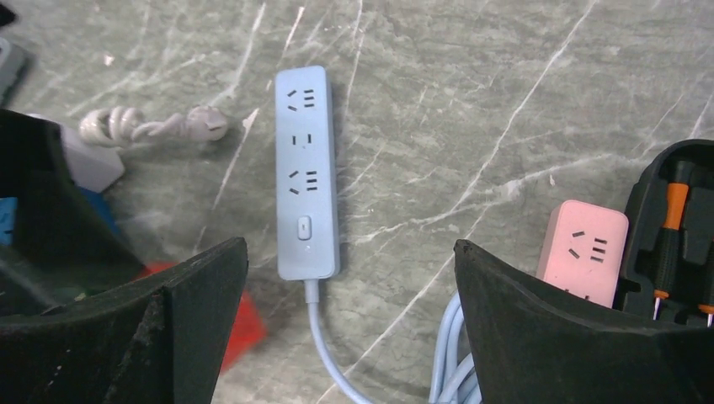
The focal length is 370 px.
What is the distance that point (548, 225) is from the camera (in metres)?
0.27

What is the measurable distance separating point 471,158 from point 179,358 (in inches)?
10.01

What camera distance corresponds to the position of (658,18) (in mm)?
297

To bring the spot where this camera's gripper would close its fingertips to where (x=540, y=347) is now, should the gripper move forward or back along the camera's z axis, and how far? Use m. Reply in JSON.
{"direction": "back", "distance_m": 0.074}

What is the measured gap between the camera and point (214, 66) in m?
0.35

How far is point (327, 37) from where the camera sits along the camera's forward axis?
1.114 feet

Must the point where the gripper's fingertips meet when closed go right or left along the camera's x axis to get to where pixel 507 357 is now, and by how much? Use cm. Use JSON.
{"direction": "right", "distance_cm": 4.3}

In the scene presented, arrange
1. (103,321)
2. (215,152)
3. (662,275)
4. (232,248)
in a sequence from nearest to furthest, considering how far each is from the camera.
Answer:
(103,321) → (232,248) → (662,275) → (215,152)

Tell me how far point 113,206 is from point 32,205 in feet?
0.42

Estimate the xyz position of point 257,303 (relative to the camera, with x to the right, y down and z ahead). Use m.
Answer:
(-0.087, 0.084, 0.297)

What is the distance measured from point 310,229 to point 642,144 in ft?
0.86

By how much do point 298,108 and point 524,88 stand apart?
188mm

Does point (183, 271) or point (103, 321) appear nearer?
point (103, 321)

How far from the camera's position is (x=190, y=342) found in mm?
102

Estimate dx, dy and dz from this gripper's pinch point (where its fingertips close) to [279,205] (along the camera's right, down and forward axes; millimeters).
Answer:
(-59, -14, 133)

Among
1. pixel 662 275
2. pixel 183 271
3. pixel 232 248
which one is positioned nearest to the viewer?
pixel 183 271

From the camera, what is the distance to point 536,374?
0.08m

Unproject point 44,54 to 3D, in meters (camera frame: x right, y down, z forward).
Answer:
(-0.341, -0.156, 0.386)

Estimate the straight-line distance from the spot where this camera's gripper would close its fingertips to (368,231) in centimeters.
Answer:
14.8

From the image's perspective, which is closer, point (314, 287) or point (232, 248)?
point (232, 248)

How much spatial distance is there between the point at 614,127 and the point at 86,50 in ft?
1.67

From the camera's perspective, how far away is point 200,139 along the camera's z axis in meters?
0.31

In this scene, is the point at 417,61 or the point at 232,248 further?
the point at 417,61

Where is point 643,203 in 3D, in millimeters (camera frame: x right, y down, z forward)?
(191, 2, 247)

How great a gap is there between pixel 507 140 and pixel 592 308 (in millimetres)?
238

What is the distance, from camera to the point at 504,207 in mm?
285

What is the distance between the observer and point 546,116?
295 mm
